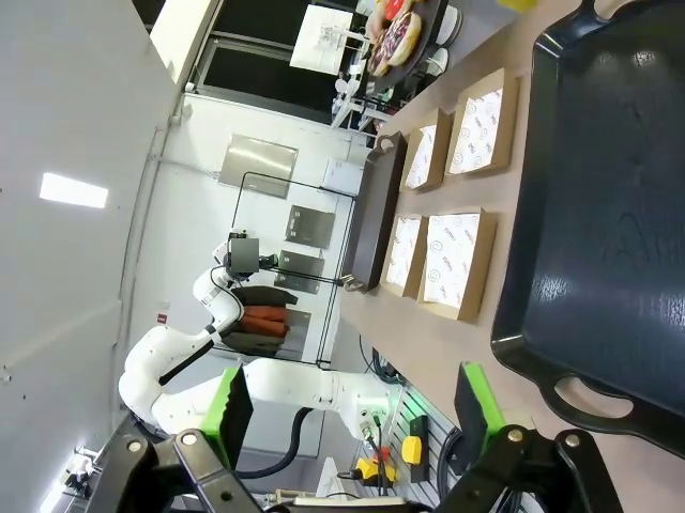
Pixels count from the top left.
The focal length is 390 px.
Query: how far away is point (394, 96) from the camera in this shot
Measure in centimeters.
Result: ~299.0cm
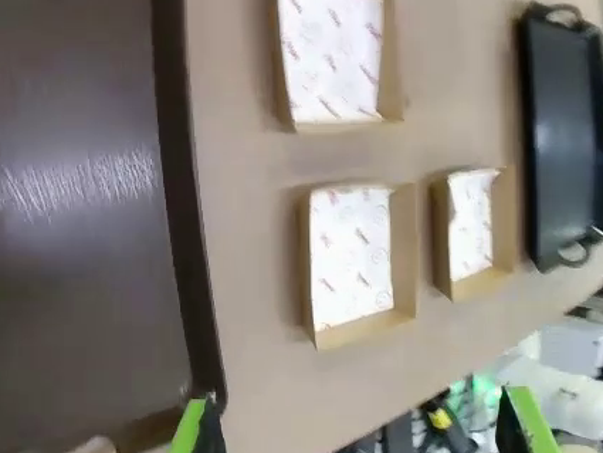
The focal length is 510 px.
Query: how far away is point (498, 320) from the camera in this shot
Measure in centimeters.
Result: ~66.5cm
